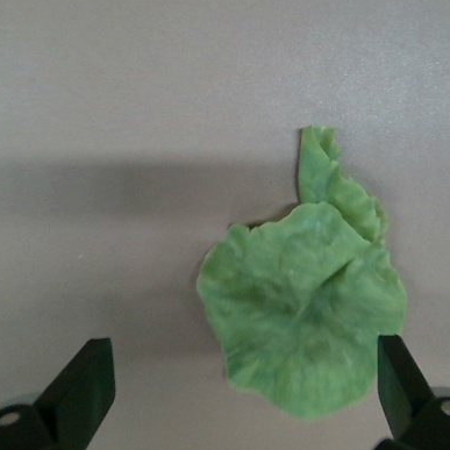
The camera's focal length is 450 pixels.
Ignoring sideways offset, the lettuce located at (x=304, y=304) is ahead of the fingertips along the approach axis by sixty-three millimetres.
